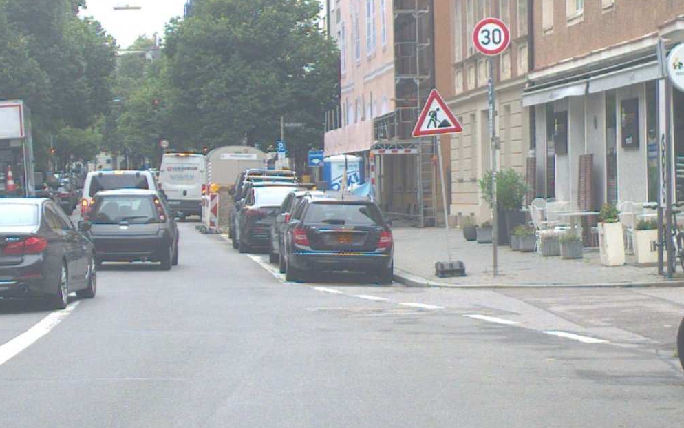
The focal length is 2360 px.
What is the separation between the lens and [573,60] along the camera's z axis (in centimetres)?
5263

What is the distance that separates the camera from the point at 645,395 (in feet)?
58.7

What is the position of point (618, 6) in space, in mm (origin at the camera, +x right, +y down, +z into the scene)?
(5547, -4127, 47437)

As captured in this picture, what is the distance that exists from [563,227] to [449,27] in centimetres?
2594

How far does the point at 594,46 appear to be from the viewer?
166 feet

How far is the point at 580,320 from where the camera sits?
27.0 m

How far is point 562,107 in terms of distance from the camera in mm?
54584

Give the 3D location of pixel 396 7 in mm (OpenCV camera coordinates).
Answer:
(1801, -6764, 78103)

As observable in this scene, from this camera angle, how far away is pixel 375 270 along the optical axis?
38.1 metres

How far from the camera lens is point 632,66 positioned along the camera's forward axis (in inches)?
1816

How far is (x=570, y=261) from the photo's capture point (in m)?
41.1

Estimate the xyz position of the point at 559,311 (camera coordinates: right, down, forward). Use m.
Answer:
(2.64, 1.17, 28.66)

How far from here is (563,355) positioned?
868 inches
